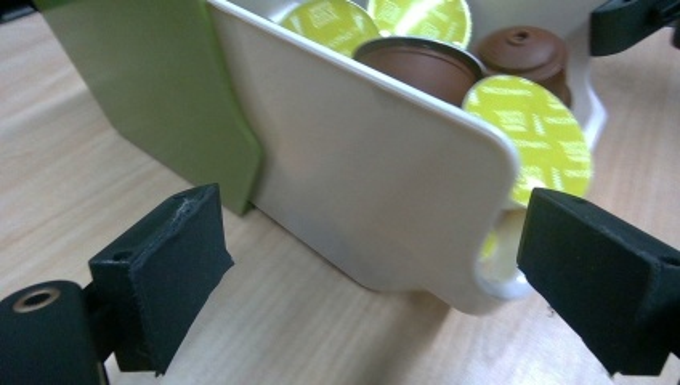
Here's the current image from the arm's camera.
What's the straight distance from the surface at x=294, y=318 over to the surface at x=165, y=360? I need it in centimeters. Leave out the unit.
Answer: 9.4
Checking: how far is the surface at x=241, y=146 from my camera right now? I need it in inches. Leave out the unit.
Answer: 5.3
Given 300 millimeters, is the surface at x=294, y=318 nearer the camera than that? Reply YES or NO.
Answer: YES
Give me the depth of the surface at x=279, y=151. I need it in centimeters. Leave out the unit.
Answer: 12.8
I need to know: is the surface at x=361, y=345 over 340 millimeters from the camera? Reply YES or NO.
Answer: NO
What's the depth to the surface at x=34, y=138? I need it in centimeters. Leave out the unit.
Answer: 22.7
